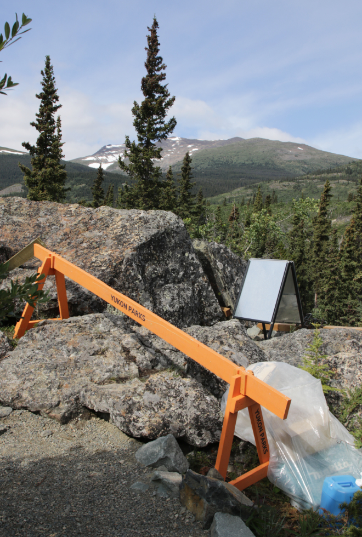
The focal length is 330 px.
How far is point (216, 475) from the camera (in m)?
2.977
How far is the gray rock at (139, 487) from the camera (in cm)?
288.7
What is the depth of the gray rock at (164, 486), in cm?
288.1
